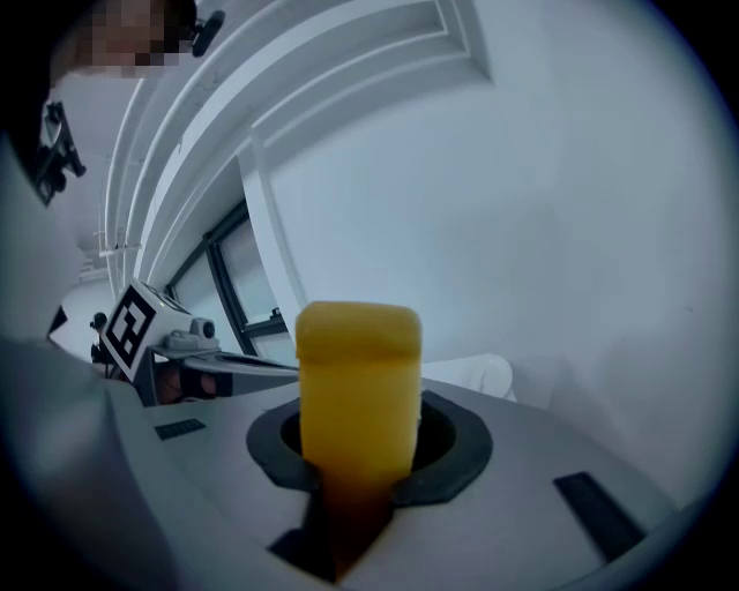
How much farther from the viewer is the surface at x=217, y=229 than the surface at x=484, y=296?
[A] 1119 mm
[B] 534 mm
[C] 773 mm
Answer: B
How far away from the viewer does the surface at x=371, y=201 sit?
[A] 506 mm
[B] 322 mm
[C] 794 mm
Answer: A
Determine whether the surface at x=233, y=192 is positioned farther from the camera than the surface at x=318, y=287.
[A] No
[B] Yes
Answer: B
What distance is the surface at x=321, y=195 from the camera at?
[A] 809 mm
[B] 540 mm
Answer: B
Give me the depth of the surface at x=484, y=177.
[A] 196 mm
[B] 397 mm
[C] 804 mm
Answer: B
how far away is the surface at x=484, y=177 from the surface at x=371, y=201
[A] 348 mm
[B] 663 mm
[C] 182 mm
[D] 1267 mm
Answer: A
how far the surface at x=217, y=229 from the surface at x=321, y=195
[A] 3385 mm
[B] 1102 mm
[C] 1602 mm
[D] 2329 mm
Answer: B
Give the 3D distance separating the surface at x=318, y=287 and the surface at x=233, y=192.
[A] 856 mm
[B] 454 mm
[C] 241 mm
Answer: A
